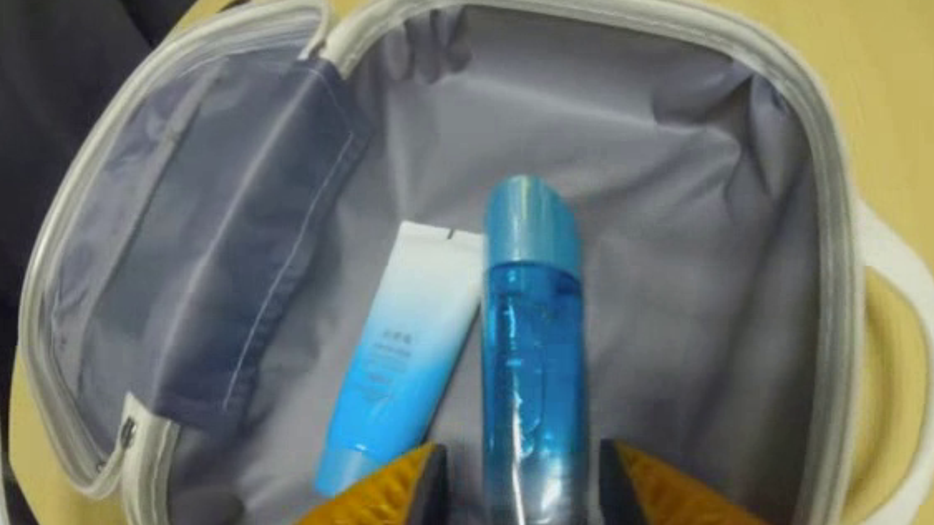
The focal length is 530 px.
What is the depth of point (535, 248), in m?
0.162
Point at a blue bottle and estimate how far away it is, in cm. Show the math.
Pixel: (531, 236)
Opposite edges: (483, 376), (585, 375)
Size in pixels = sqrt((585 - 483)**2 + (376 - 375)**2) = 102 px
Actual size ~ 2.9 cm
Distance from the camera = focal length * actual size / size in pixels = 530 * 2.9 / 102 = 15.1 cm
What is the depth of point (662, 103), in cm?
21.4
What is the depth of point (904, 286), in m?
0.150
